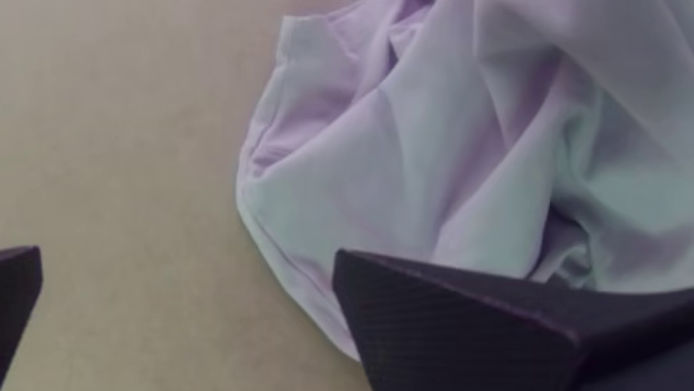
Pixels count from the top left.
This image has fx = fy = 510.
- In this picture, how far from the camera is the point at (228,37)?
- 25.8 cm
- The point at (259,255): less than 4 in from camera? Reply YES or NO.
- NO
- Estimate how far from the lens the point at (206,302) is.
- 21.7 cm
